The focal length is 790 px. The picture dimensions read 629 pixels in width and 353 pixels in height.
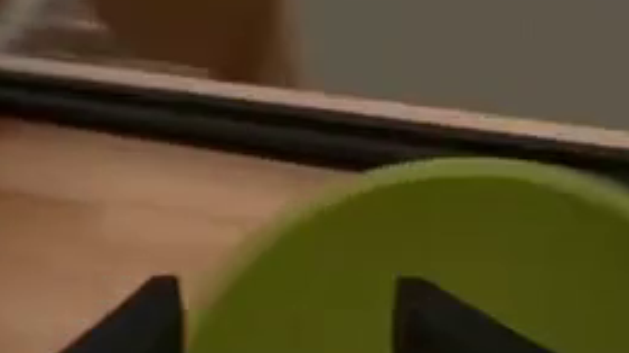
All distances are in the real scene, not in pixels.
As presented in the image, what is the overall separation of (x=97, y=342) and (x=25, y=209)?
12.67 inches

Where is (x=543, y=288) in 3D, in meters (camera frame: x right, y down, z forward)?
(0.072, 0.036, 0.263)

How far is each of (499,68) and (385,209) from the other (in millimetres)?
1245

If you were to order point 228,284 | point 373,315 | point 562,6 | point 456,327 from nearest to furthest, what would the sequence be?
point 456,327 → point 228,284 → point 373,315 → point 562,6

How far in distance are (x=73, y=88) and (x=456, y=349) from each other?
353 millimetres

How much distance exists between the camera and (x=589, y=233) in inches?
9.86

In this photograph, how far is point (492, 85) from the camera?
1.44m

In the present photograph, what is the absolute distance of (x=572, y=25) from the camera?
1488 mm

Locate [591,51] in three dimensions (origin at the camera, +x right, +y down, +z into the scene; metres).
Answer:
(0.481, -0.219, 1.451)

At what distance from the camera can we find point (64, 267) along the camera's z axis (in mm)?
356

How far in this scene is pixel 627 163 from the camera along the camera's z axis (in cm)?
33.9

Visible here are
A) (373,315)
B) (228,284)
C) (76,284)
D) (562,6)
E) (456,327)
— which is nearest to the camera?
(456,327)

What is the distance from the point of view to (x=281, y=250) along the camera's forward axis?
0.26 metres

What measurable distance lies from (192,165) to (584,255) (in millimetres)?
190

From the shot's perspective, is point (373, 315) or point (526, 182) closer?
point (526, 182)

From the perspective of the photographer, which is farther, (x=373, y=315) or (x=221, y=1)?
(x=221, y=1)

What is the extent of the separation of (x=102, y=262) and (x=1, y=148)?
0.318 ft

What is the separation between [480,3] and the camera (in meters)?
1.54

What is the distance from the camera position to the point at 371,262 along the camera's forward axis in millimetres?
274

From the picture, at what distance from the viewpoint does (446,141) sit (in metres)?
0.35

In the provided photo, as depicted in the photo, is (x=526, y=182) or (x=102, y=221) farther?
(x=102, y=221)

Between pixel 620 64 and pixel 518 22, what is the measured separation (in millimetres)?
191

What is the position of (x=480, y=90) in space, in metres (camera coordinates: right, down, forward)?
(0.287, -0.152, 1.436)
